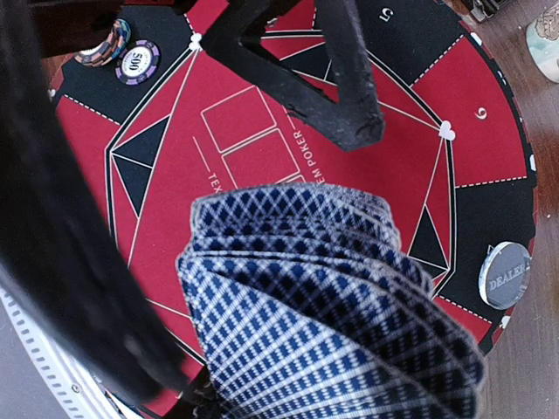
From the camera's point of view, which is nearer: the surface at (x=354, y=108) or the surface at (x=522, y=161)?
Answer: The surface at (x=354, y=108).
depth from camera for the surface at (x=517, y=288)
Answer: 0.205 meters.
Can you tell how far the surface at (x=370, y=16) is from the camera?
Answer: 0.201 meters.
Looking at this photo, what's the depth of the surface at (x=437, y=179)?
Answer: 0.208 meters.
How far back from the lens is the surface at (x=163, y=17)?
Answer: 0.200 meters.
